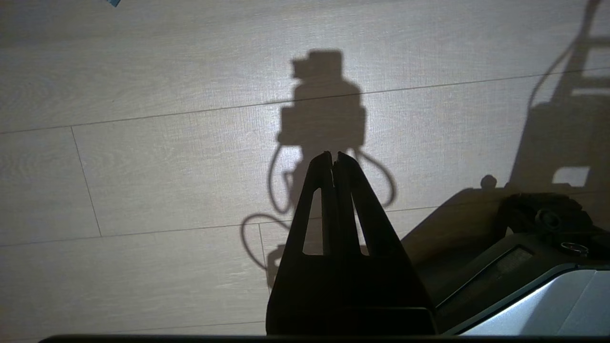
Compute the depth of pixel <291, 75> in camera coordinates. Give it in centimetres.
47.6 centimetres.
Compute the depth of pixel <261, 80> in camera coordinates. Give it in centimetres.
47.8 centimetres.
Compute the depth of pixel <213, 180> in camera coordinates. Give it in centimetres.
51.8 centimetres.
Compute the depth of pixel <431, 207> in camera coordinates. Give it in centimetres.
52.1 centimetres.
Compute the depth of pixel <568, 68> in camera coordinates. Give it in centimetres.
46.2 centimetres.
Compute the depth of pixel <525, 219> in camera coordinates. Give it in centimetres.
41.9 centimetres.
